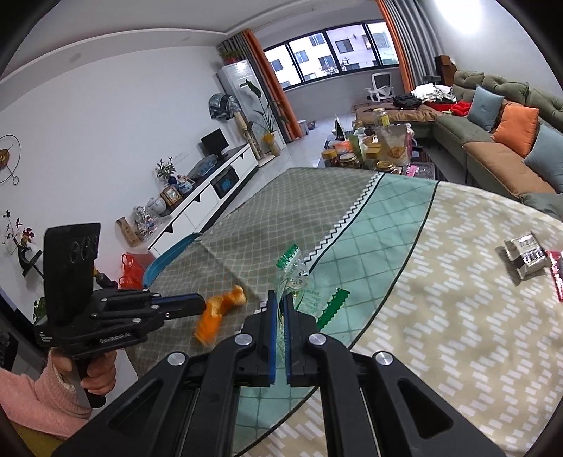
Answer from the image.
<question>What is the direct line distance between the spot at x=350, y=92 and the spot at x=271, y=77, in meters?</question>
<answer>1.670m.</answer>
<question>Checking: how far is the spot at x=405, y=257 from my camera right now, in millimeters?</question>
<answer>182mm.</answer>
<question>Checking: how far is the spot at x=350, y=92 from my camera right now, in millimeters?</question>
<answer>3334mm.</answer>
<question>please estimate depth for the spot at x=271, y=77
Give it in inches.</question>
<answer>108.9in.</answer>
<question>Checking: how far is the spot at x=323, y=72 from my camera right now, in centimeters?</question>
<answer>331.1cm.</answer>
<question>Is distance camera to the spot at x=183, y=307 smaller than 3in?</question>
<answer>No.</answer>
